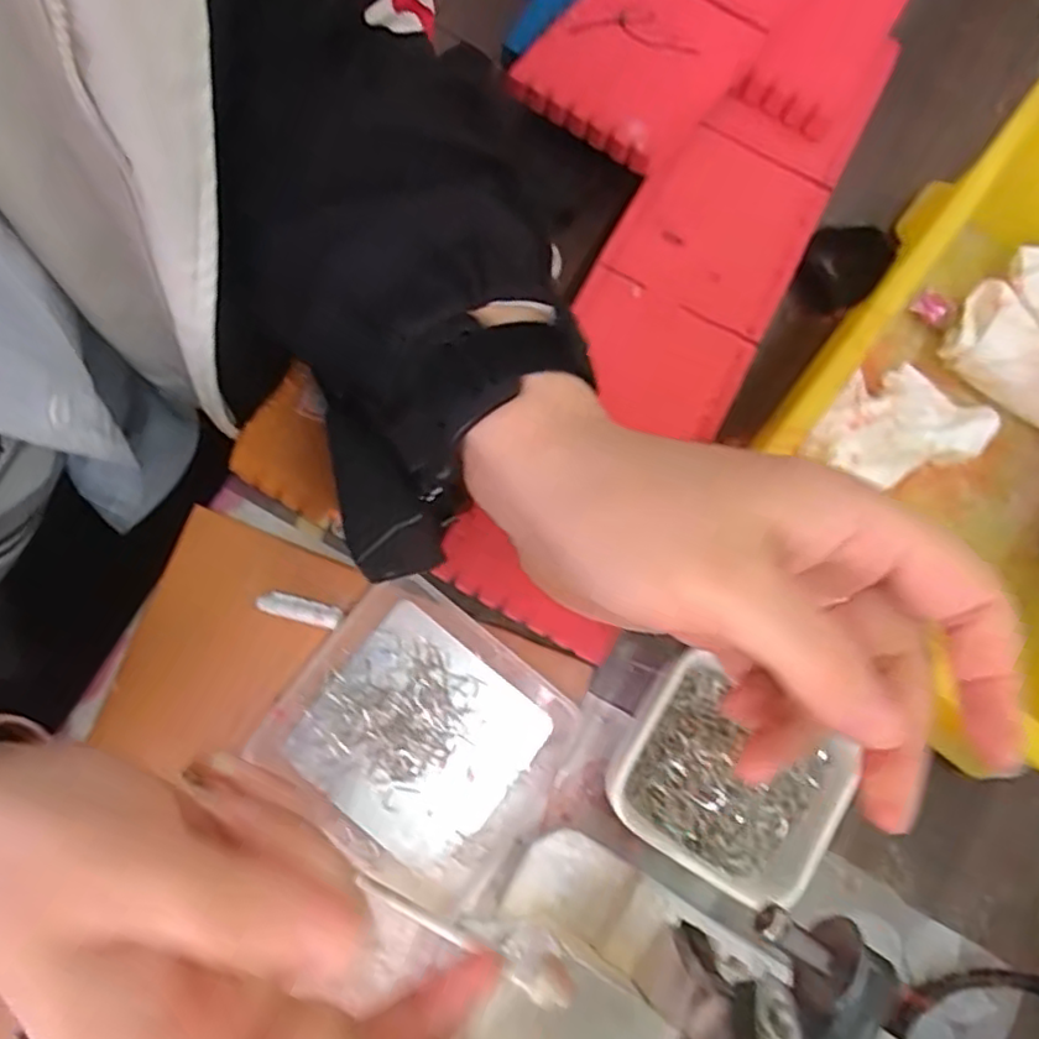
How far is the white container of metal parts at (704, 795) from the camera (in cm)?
30.0
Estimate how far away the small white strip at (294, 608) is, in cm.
31.7
